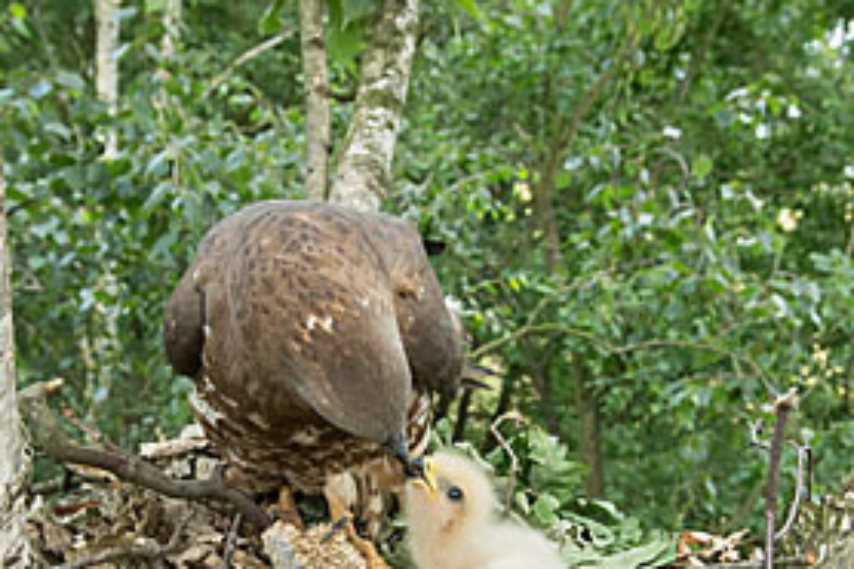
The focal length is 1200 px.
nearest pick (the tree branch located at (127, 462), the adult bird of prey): the tree branch
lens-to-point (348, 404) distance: 90.0 centimeters
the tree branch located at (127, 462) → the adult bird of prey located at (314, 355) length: 18.0 centimeters
